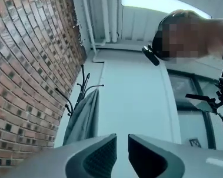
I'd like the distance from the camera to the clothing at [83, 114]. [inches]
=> 20.2in from the camera.
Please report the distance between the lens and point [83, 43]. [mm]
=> That's 1384mm.
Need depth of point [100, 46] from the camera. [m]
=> 1.667m or so.
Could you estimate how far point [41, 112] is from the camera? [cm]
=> Depth: 69.8cm.
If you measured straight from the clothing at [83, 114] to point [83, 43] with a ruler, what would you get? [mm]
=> I get 1299mm.
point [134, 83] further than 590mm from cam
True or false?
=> True.
